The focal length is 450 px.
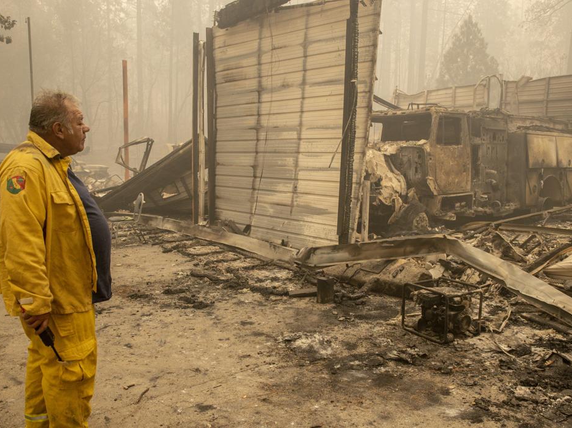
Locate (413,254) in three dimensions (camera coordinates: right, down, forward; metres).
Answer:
(1.42, 0.46, 5.02)

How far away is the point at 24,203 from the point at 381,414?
2.30 metres

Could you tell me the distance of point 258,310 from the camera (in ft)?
15.5

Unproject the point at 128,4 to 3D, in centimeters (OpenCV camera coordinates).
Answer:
(-1792, -2391, 5140)

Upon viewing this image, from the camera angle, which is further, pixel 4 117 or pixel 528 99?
pixel 4 117

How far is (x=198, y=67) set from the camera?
8.31 m

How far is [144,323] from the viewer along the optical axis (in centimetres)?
437

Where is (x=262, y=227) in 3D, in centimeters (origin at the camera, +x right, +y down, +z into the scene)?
(-39, 23, 751)

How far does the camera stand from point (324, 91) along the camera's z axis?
6451 mm

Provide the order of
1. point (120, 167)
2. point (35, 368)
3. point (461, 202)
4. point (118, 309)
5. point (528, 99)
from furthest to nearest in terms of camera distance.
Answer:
point (120, 167) > point (528, 99) > point (461, 202) > point (118, 309) > point (35, 368)

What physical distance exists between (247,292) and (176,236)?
12.5 ft

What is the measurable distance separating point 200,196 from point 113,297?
11.7ft

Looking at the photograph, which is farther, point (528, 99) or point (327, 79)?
point (528, 99)

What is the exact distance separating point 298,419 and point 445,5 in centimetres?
5106

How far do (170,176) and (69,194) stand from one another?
7.84 meters

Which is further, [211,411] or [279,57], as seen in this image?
[279,57]

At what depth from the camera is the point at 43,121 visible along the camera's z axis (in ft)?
7.02

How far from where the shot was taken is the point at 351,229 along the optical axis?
6.24 m

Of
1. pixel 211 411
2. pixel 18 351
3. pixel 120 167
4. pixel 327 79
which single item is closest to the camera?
pixel 211 411

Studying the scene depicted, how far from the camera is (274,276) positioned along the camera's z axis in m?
6.00

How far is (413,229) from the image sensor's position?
8231mm

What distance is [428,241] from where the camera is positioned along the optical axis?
4996mm

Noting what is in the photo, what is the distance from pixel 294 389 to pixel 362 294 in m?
2.23
